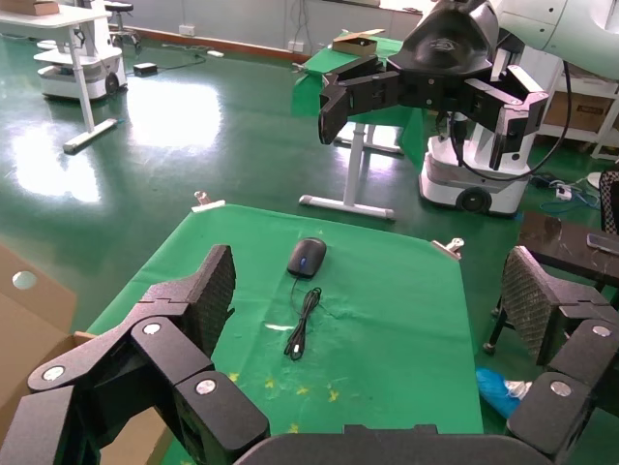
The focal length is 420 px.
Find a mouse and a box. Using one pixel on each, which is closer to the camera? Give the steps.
Mouse: at (309, 251), depth ~ 81.8 cm
Box: at (352, 44), depth ~ 204.7 cm
Depths: 81.8 < 204.7
Closer: mouse
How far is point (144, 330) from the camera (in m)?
0.103
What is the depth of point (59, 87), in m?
3.047
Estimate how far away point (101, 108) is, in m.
3.063
